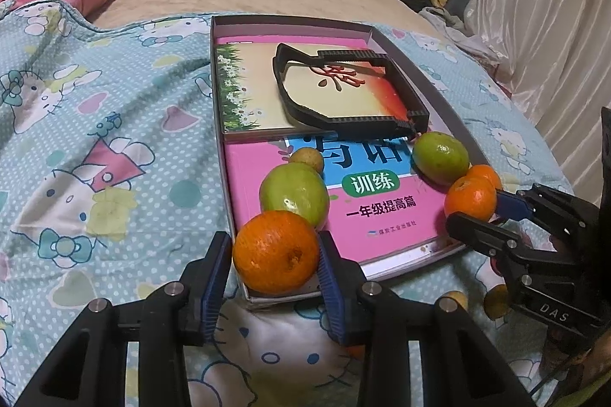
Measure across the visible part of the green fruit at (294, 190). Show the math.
Physical size ≈ 3.9 cm
Edges: (262, 181), (329, 201)
Size in the image = √((329 - 262)² + (201 - 181)²) = 70 px
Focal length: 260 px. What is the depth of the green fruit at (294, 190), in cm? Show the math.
Depth = focal length × physical size / size in the image = 260 × 3.9 / 70 = 14.5 cm
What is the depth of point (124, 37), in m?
0.279
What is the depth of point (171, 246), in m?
0.136
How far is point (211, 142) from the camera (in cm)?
18.9
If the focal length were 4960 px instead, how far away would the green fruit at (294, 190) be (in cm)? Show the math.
Depth = focal length × physical size / size in the image = 4960 × 3.9 / 70 = 276.3 cm
